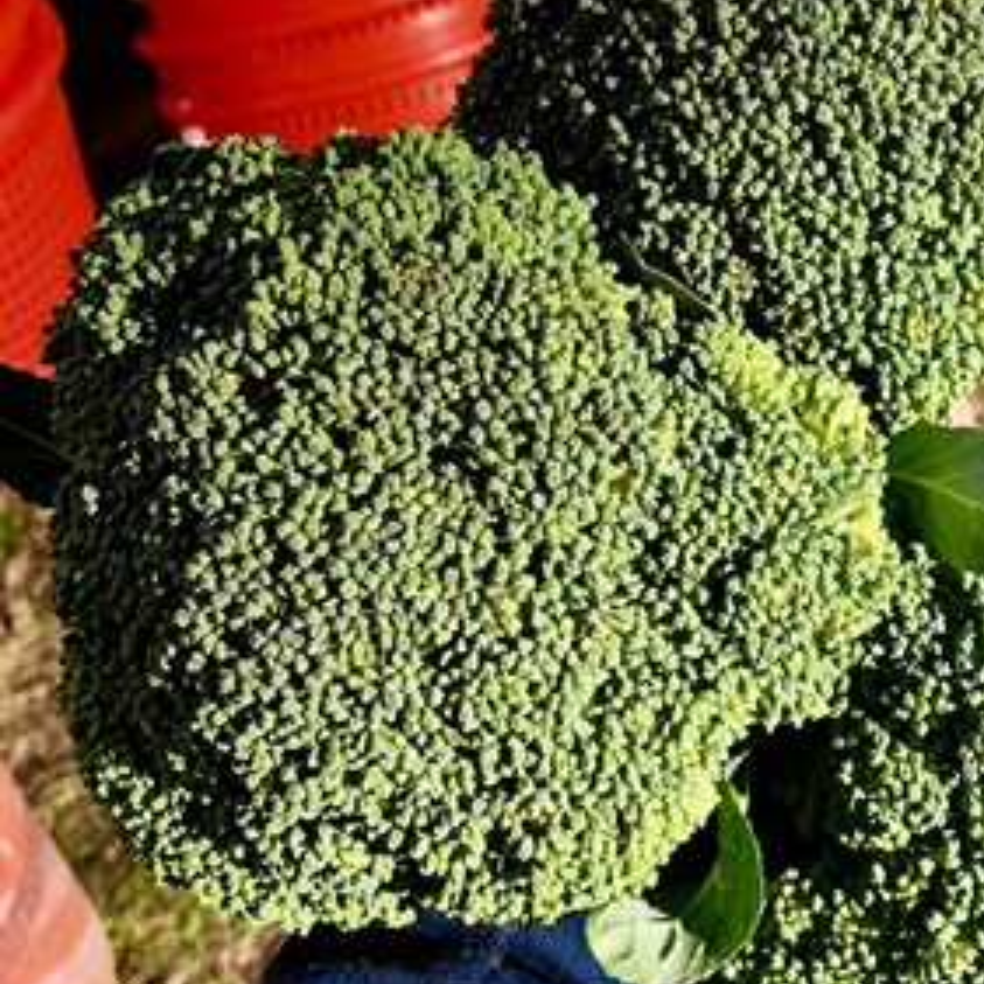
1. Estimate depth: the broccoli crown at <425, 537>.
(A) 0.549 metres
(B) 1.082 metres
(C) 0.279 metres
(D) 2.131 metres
(A)
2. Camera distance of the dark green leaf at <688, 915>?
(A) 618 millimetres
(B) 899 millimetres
(A)
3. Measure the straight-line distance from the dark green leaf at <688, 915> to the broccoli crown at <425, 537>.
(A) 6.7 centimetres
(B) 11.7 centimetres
(B)
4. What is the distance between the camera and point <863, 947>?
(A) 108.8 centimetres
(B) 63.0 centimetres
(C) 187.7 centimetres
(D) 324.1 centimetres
(B)
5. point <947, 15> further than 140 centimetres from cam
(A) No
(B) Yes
(A)
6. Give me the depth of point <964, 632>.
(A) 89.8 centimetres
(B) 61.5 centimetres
(B)
